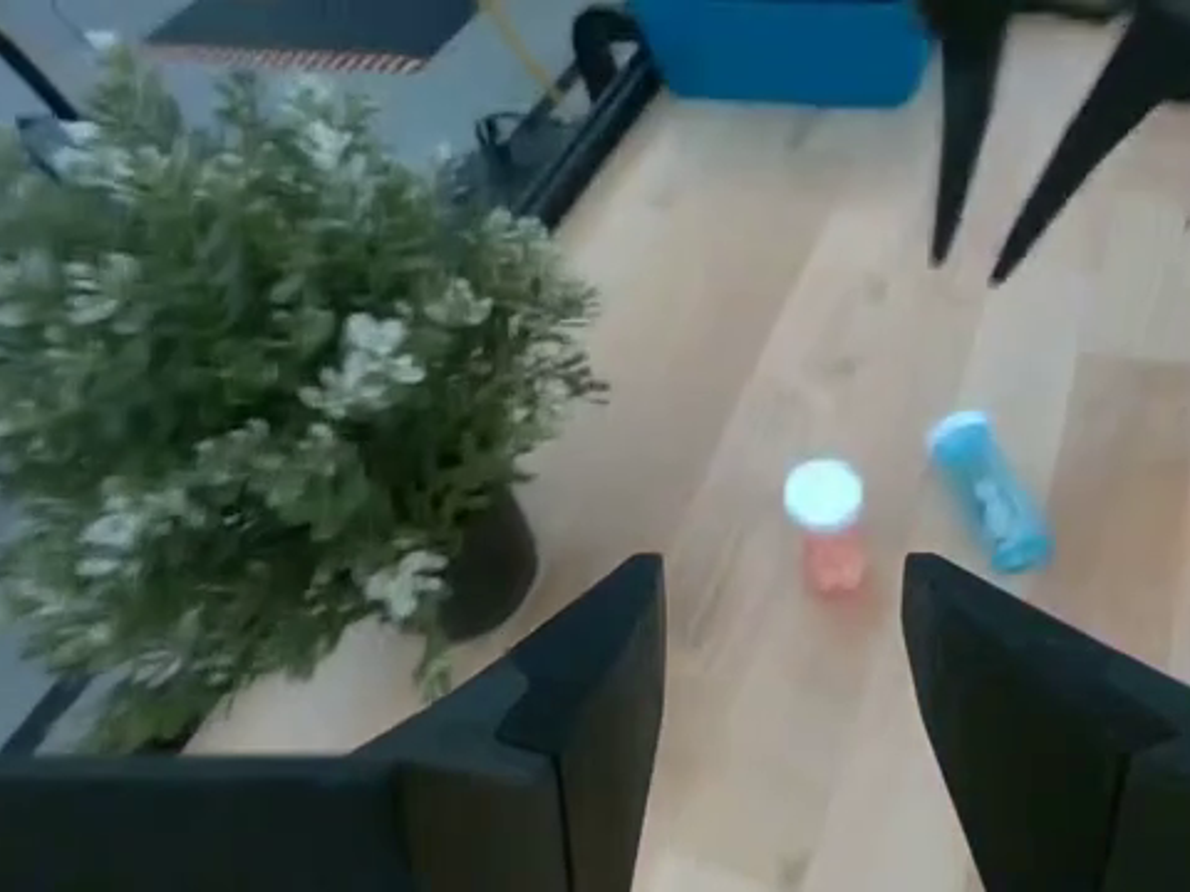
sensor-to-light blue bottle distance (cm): 30
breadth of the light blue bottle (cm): 2
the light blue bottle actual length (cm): 6
